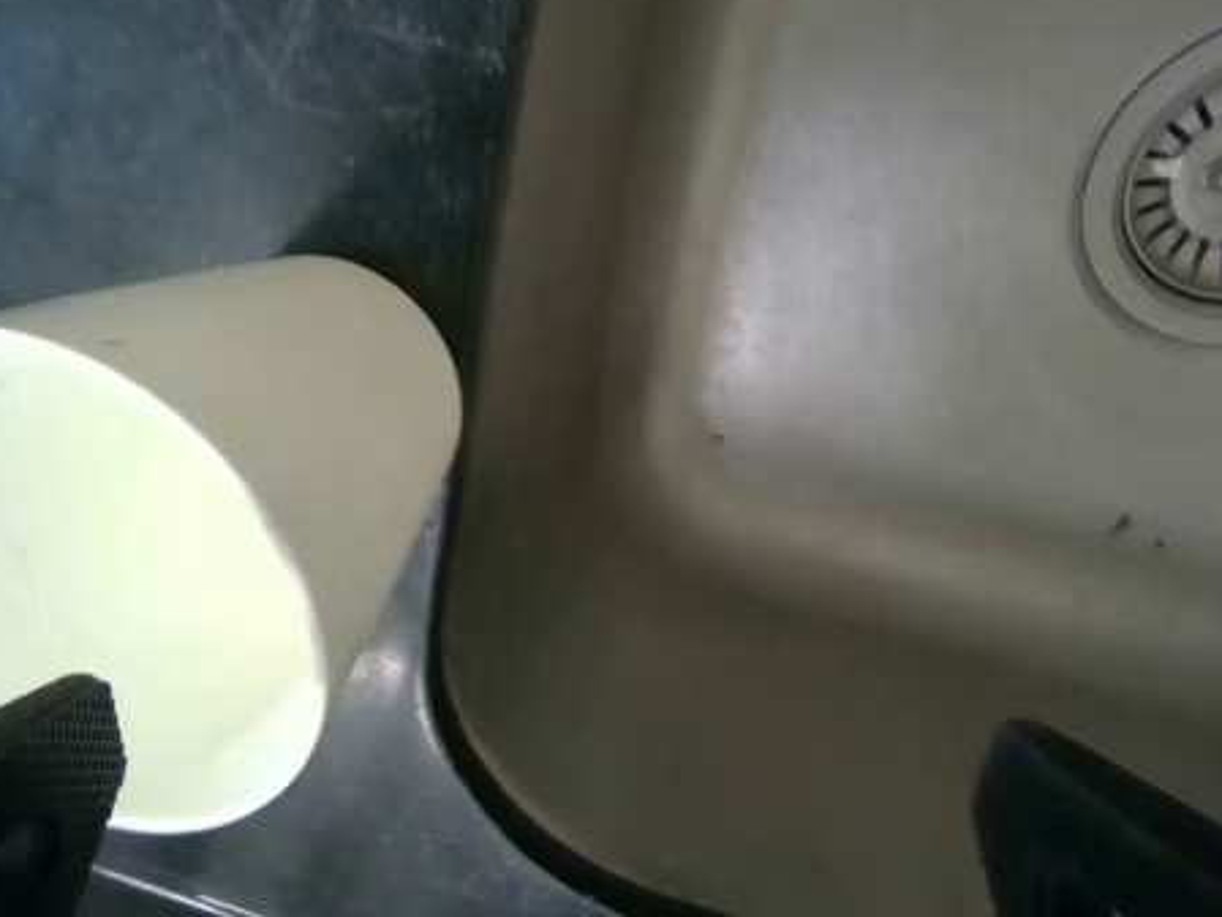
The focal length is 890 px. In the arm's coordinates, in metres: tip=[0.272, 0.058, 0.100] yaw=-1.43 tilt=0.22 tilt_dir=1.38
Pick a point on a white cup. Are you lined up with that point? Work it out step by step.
White cup: at (208, 409)
Going straight down, the gripper lands at: (703, 243)
Offset right in the image: about -0.042 m
Offset up in the image: about 0.033 m, after correcting for the viewing angle (in raw pixels, the point is below the landing spot)
Image right, in the arm's axes = (cos(yaw), sin(yaw)) = (cos(-1.43), sin(-1.43)) = (0.140, -0.990)
Image up, in the arm's axes = (-sin(yaw), cos(yaw)) = (0.990, 0.140)
Move = offset right * image right + offset up * image up = -0.042 * (0.140, -0.990) + 0.033 * (0.990, 0.140) = (0.027, 0.046) m
Target = tip + move = (0.272, 0.058) + (0.027, 0.046) = (0.299, 0.104) m
Distance to move = sqrt(0.027^2 + 0.046^2) = 0.053 m
Lined up (within 0.02 m)? 0.053 >= 0.02, so no
